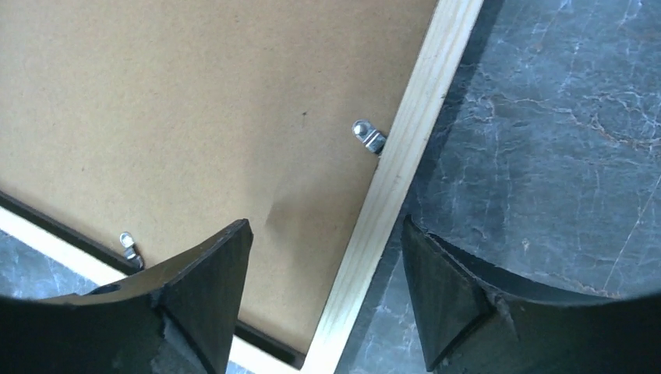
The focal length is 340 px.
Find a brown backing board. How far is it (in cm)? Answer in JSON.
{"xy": [182, 104], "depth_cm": 16.9}
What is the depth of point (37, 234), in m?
0.202
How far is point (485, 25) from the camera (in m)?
0.135
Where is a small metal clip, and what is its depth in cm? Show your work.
Position in the image: (370, 136)
Endpoints: (354, 123), (382, 147)
Size in pixels = √((382 - 354)² + (147 - 123)²) = 37 px
True size ≈ 1.7 cm
Distance = focal length × true size / size in pixels = 340 × 1.7 / 37 = 15.6 cm
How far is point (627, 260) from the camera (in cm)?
13.2
